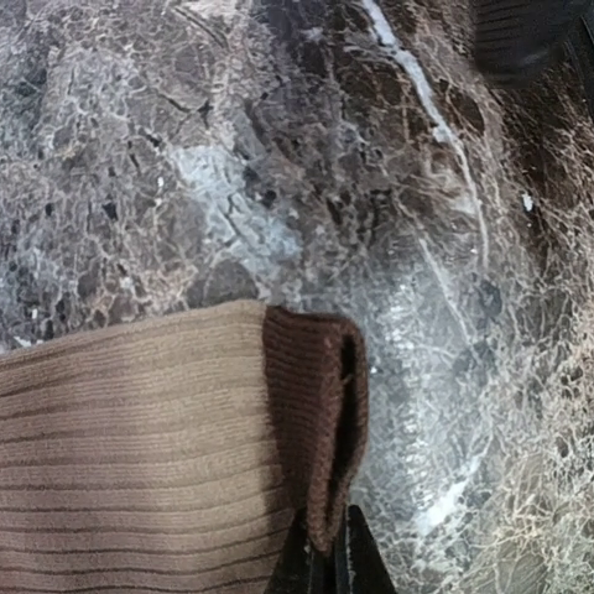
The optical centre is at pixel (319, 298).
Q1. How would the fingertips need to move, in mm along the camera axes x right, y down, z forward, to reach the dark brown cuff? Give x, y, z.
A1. (-3, -44, -12)

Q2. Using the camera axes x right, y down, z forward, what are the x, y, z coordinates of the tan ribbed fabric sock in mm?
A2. (-39, 35, 84)

